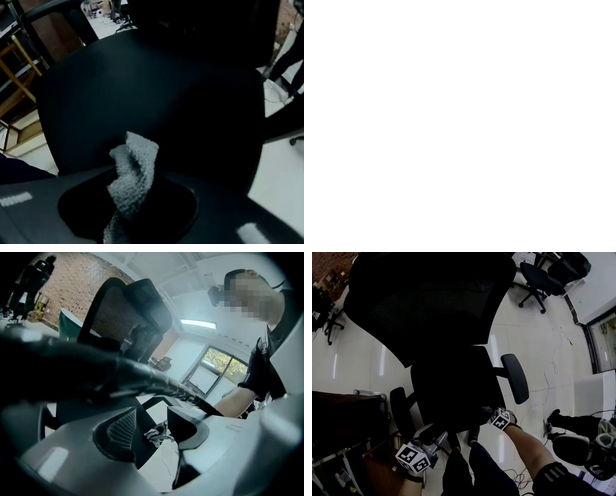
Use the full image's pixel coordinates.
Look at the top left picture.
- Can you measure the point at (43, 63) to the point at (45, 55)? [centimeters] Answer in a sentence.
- Between the point at (43, 63) and the point at (45, 55), the distance is 6.5 centimeters.
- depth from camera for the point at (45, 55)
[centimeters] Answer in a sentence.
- The scene depth at the point at (45, 55) is 42.0 centimeters.
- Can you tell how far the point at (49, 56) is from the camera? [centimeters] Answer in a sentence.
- Measured from the camera, the point at (49, 56) is 44.3 centimeters away.
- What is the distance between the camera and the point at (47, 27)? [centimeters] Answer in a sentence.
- Looking through the camera, the point at (47, 27) is about 31.7 centimeters away.
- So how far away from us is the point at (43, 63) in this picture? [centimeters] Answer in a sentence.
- The scene depth at the point at (43, 63) is 43.9 centimeters.
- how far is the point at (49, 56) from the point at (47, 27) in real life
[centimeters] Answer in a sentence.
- As the crow flies, the point at (47, 27) to the point at (49, 56) is 20.1 centimeters.
